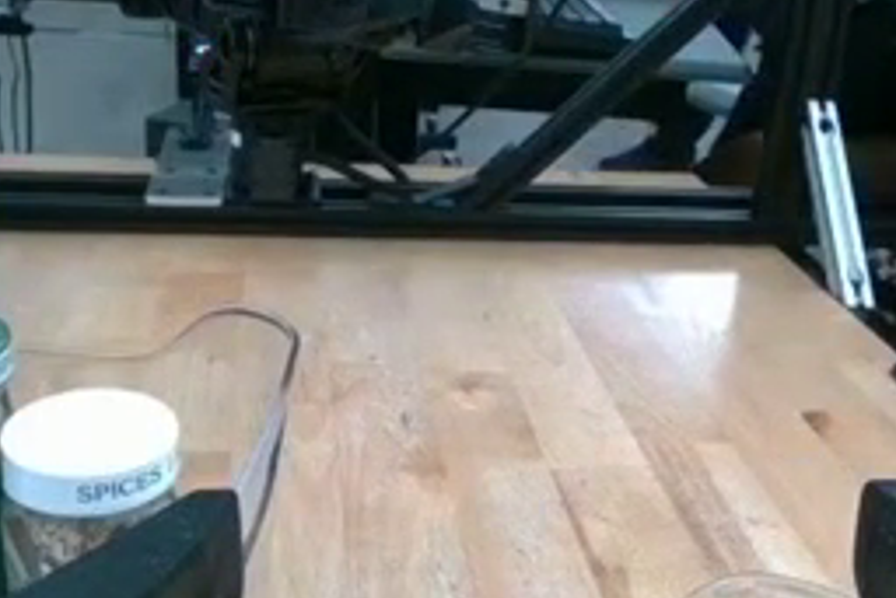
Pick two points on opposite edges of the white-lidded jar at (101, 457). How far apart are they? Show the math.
Actual size: about 4.5 cm
Edges: (11, 502), (177, 420)
Size in pixels = sqrt((177 - 11)^2 + (502 - 420)^2) = 185 px
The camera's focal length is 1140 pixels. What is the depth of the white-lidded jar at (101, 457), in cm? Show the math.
Distance from the camera = focal length * actual size / size in pixels = 1140 * 4.5 / 185 = 27.7 cm
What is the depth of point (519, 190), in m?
0.795
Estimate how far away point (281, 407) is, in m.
0.534
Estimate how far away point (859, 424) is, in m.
0.562
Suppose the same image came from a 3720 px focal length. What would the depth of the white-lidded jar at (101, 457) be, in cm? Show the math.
Distance from the camera = focal length * actual size / size in pixels = 3720 * 4.5 / 185 = 90.5 cm
